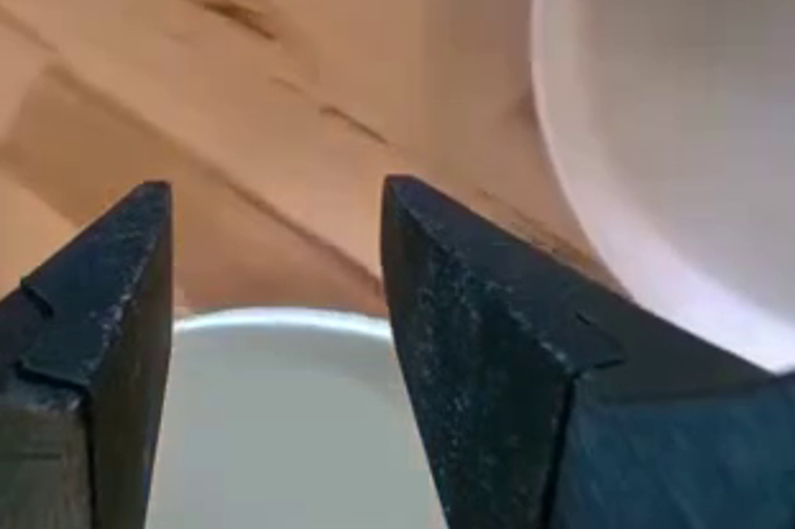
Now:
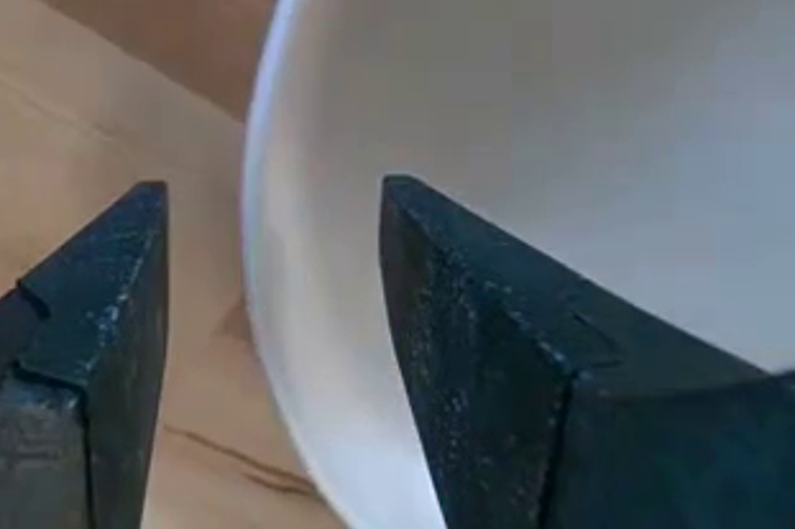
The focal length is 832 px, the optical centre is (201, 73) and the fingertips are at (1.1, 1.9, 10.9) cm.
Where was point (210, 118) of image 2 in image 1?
out of view
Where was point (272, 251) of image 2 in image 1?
[550, 64]
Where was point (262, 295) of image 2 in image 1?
[544, 95]
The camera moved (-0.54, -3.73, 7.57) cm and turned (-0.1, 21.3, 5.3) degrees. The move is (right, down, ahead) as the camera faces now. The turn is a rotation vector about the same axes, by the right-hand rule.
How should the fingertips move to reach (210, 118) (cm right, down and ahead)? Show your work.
In image 1: out of view, so can't triangulate
Depth ≈ 12.7 cm
Right of the camera = (x − centre x) × depth ÷ focal length = (210 − 201) × 12.7 ÷ 832 = 0.1 cm
Down from the camera = (y − centre y) × depth ÷ focal length = (118 − 73) × 12.7 ÷ 832 = 0.7 cm
From the fingertips = (right, down, depth) − fingertips = (0.1, 0.7, 12.7) − (1.1, 1.9, 10.9) = (-1.0, -1.2, 1.8) cm
Between the fingers? no
